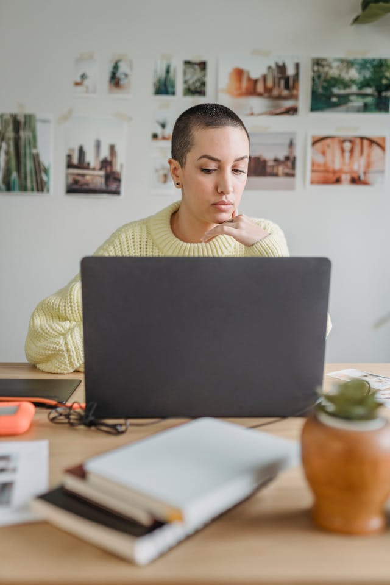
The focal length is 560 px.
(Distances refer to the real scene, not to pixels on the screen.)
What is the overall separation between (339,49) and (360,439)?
2545mm

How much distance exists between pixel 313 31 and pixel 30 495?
2.61 metres

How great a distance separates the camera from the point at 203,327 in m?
0.85

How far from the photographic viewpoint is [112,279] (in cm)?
84

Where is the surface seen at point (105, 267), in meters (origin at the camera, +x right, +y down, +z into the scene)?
(-0.13, -0.04, 0.84)

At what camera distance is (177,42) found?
2652 millimetres

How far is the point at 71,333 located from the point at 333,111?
1.94 m

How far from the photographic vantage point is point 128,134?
2713mm

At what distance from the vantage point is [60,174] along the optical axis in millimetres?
2730

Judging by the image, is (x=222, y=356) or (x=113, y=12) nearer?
(x=222, y=356)

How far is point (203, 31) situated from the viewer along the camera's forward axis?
2.65m

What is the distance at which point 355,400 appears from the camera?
1.90 ft

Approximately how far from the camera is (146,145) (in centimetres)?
272

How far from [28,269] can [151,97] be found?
1033 millimetres

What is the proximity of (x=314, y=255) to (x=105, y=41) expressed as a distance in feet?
4.72

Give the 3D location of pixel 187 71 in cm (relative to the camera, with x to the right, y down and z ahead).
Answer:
(-3, -105, 267)

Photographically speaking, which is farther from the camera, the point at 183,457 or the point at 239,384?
the point at 239,384

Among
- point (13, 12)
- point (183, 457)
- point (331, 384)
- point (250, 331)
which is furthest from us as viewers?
point (13, 12)

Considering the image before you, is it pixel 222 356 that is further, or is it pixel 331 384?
pixel 331 384

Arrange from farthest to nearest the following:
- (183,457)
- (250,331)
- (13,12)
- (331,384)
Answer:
(13,12) > (331,384) > (250,331) > (183,457)

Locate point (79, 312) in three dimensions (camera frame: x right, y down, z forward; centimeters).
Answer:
(-29, 5, 142)

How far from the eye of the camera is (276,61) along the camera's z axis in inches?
105

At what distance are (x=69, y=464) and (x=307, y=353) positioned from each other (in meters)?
0.38
